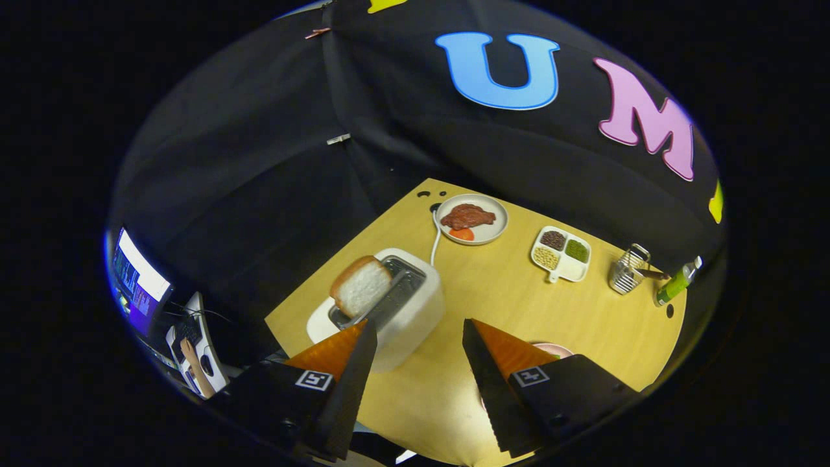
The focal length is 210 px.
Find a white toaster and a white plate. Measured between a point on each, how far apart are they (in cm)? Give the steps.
White toaster: pixel (415, 311), depth ≈ 26.7 cm
White plate: pixel (495, 228), depth ≈ 55.4 cm
Difference across the image ≈ 25.6 cm
Depth difference = 55.4 − 26.7 = 28.7 cm
Distance = √(difference across the image² + depth difference²) = √(25.6² + 28.7²) = 38.5 cm
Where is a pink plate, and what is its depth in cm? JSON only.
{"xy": [557, 348], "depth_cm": 28.6}
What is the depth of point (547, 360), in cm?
7.7
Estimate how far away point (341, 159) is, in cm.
77.9
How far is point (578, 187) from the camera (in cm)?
46.3
